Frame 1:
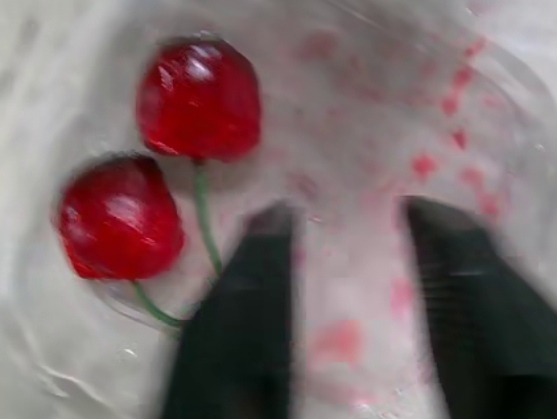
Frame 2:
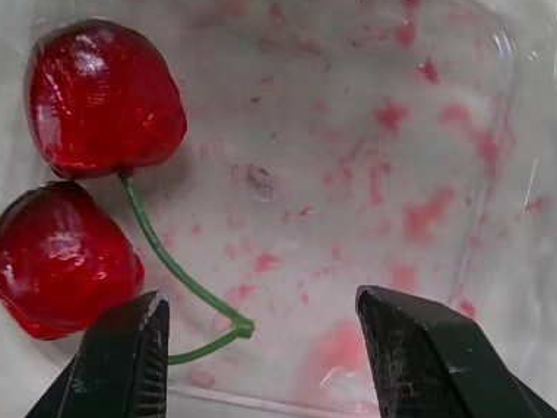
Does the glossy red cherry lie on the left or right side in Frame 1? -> left
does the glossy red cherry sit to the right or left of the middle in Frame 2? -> left
